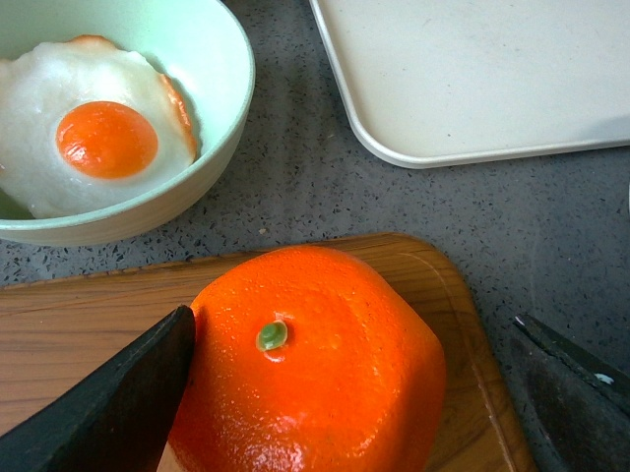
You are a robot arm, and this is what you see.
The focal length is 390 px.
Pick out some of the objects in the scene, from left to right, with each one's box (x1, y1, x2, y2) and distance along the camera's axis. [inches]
- light green bowl: [0, 0, 255, 246], 6.8 in
- fried egg: [0, 35, 197, 218], 6.1 in
- brown wooden tray: [0, 233, 536, 472], 5.4 in
- orange fruit: [169, 246, 446, 472], 3.6 in
- white tray: [310, 0, 630, 168], 9.2 in

